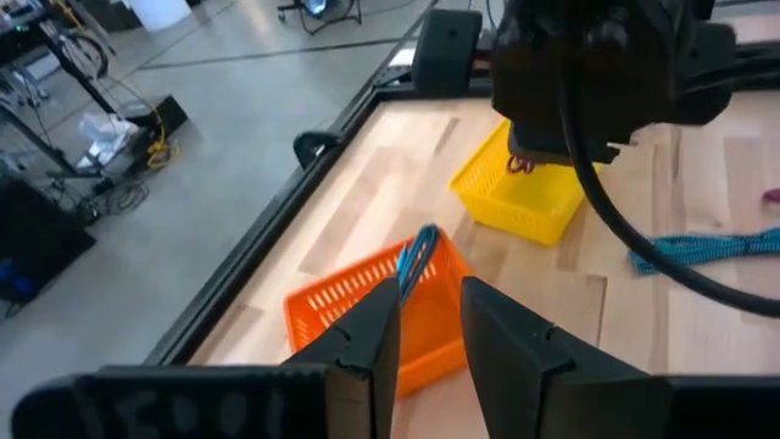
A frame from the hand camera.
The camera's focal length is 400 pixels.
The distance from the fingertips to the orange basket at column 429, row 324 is 9.8 inches.
